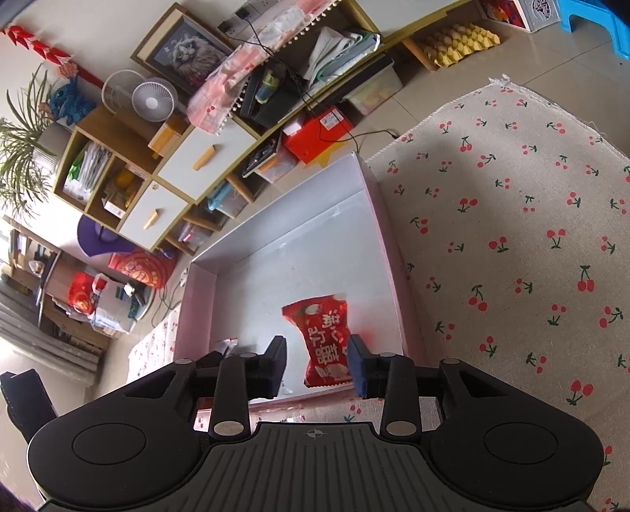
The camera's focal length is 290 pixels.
<question>Compared with the spot at pixel column 499, row 266, is the spot at pixel column 219, row 173 farther from the camera? Write 1 for yes and 0 for no.</question>
<answer>1</answer>
<question>which is deeper the spot at pixel column 294, row 224 or the cherry cloth @ column 512, row 236</question>
<answer>The spot at pixel column 294, row 224</answer>
<question>Give the depth of the box @ column 378, row 220 relative to the camera.</question>
<answer>196 mm</answer>
<question>What's the length of the vector from the box @ column 378, row 220 to the cherry cloth @ column 512, row 236?</question>
<answer>96 mm</answer>
<question>At what distance from the camera does the spot at pixel column 534, row 225 appear?</question>
<answer>158 mm</answer>
<question>How much distance lies between the spot at pixel column 377, row 127 and the spot at pixel column 219, row 173, point to point?</question>
<answer>589 mm</answer>
<question>Taking 110 mm as the threshold, is the spot at pixel column 426, row 263 beyond it from the camera? Write 1 for yes and 0 for no.</question>
<answer>1</answer>
